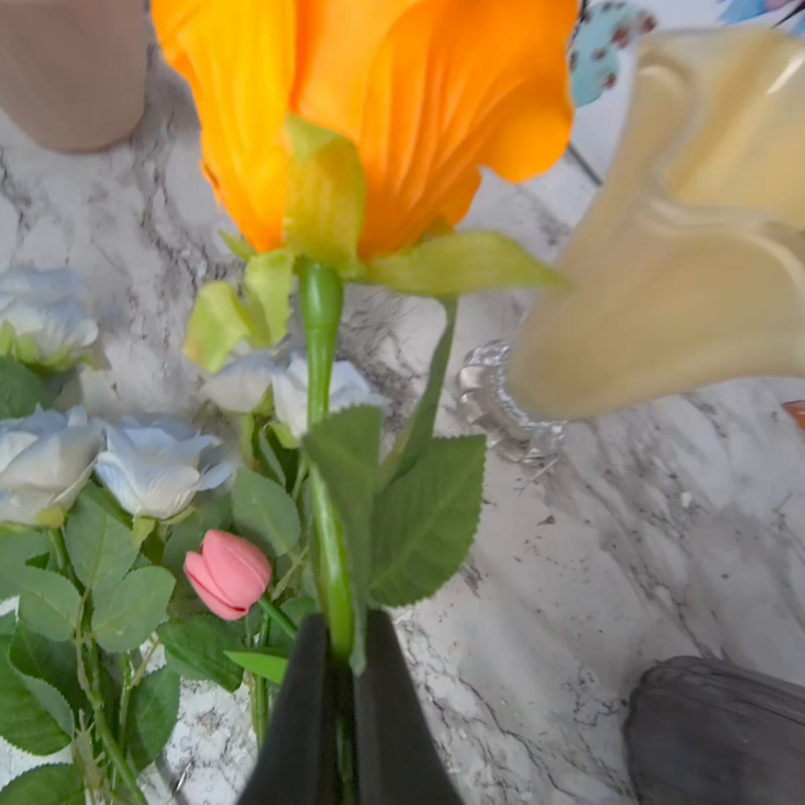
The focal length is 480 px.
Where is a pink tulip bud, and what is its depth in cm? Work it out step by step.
Pixel: (230, 566)
Opposite edges: (201, 548), (256, 600)
Span in pixels = sqrt((256 - 201)^2 + (600 - 548)^2) = 76 px
Physical span: about 3.4 cm
Distance = focal length * physical span / span in pixels = 480 * 3.4 / 76 = 21.5 cm
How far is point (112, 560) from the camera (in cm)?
23.3
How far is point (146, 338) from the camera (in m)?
0.335
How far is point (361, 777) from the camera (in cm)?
6.2
